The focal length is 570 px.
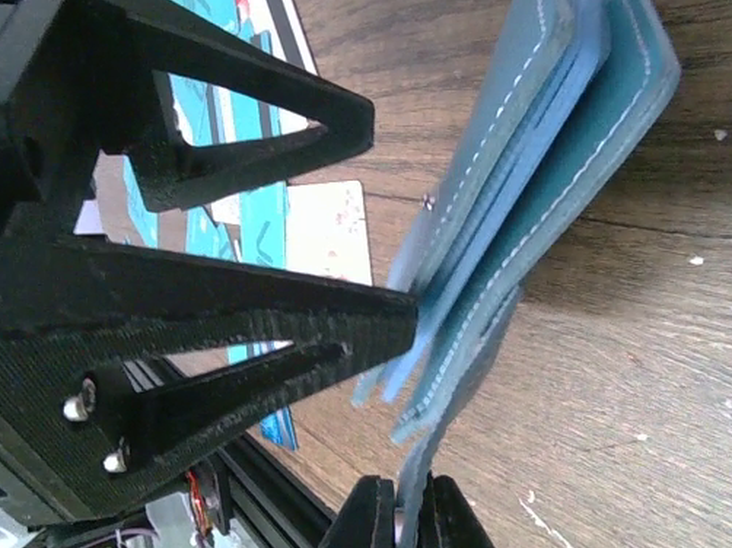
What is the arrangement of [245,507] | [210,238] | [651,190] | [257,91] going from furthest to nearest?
[245,507], [210,238], [257,91], [651,190]

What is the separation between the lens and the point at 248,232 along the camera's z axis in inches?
12.97

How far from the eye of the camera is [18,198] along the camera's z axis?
11.4 cm

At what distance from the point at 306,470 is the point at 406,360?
0.738 ft

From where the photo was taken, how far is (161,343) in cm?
9.0

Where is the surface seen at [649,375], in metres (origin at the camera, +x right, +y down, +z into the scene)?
(0.072, 0.026, 0.138)

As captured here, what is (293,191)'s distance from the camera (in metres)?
0.28

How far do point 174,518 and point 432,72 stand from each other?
669 mm

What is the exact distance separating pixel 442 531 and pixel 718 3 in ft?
0.38

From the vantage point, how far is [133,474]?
0.371 feet

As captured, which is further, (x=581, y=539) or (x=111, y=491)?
(x=581, y=539)

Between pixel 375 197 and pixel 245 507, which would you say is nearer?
pixel 375 197

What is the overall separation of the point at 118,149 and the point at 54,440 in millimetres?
98

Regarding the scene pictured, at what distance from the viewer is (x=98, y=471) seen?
4.21 inches

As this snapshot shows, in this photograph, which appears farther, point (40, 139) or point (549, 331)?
point (549, 331)

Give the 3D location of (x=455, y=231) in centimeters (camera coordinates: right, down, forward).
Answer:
(1.6, -0.8, 10.1)

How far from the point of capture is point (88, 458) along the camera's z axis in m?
0.10

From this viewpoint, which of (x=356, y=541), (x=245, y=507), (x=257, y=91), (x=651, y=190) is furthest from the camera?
(x=245, y=507)

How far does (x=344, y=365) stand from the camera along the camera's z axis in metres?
0.12

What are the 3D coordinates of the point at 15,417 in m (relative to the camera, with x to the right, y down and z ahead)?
(-0.052, 0.022, 0.086)

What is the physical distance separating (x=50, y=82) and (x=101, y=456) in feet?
0.26

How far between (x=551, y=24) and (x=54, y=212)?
104 mm

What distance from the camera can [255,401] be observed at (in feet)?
0.39
